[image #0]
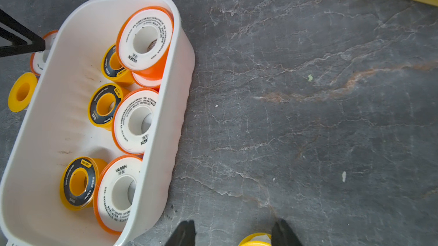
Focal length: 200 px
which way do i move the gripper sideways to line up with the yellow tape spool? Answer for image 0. left
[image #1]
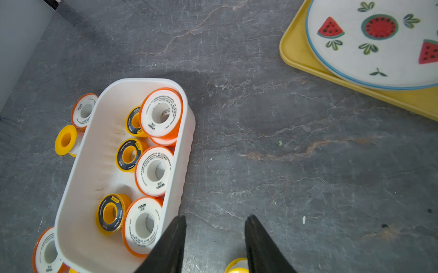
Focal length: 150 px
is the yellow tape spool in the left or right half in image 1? left
